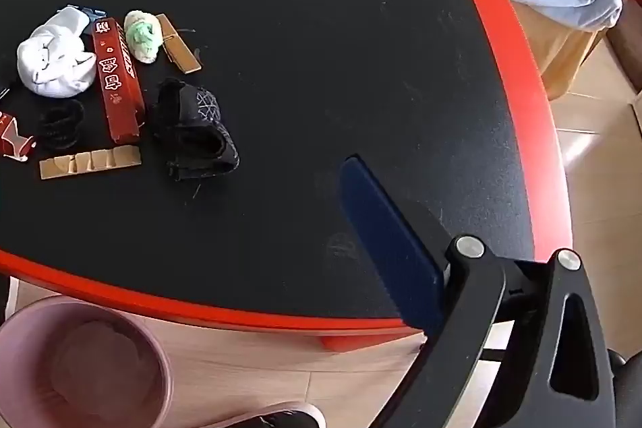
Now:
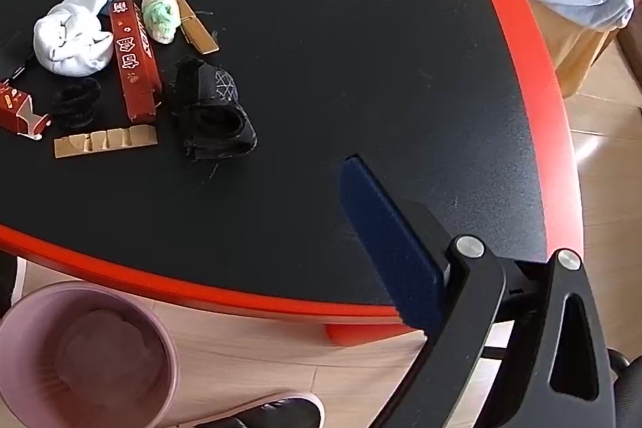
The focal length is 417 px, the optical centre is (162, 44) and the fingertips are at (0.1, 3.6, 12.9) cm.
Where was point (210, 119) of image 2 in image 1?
[192, 139]
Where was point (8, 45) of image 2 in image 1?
out of view
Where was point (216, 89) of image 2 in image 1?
[197, 109]
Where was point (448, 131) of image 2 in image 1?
[433, 142]
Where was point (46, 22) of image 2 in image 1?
[29, 45]
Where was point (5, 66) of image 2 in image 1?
out of view
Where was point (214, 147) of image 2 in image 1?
[196, 167]
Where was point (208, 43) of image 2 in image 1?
[191, 62]
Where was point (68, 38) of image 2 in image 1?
[51, 61]
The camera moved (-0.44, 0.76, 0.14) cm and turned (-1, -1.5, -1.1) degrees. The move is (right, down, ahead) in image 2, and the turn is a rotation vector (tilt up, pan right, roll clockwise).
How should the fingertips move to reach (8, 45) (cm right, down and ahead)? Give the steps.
Match in image 1: out of view, so can't triangulate
Depth: about 27.7 cm
Right of the camera: about -10.8 cm
Down from the camera: about 0.1 cm
From the fingertips = (right, down, depth) - fingertips = (-10.8, 0.1, 27.7) - (0.1, 3.6, 12.9) = (-10.9, -3.5, 14.8) cm
Between the fingers? no
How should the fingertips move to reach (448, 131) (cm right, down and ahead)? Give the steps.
Match in image 1: (433, 142)
Lens distortion: too large to triangulate
Depth: about 22.2 cm
Right of the camera: about 18.8 cm
Down from the camera: about 5.8 cm
From the fingertips = (right, down, depth) - fingertips = (18.8, 5.8, 22.2) - (0.1, 3.6, 12.9) = (18.7, 2.2, 9.3) cm
Between the fingers? no
